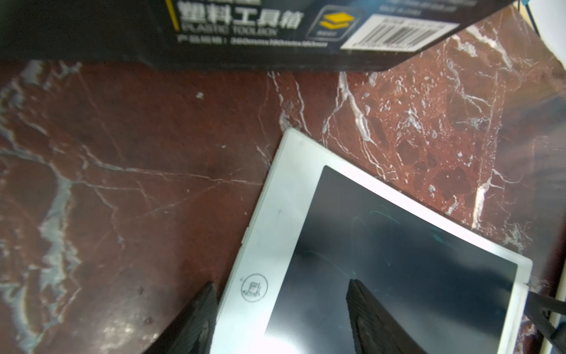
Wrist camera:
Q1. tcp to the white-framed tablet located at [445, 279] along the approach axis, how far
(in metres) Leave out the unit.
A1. 0.036

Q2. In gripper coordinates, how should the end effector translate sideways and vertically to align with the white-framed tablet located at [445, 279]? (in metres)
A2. right by 0.121 and down by 0.042

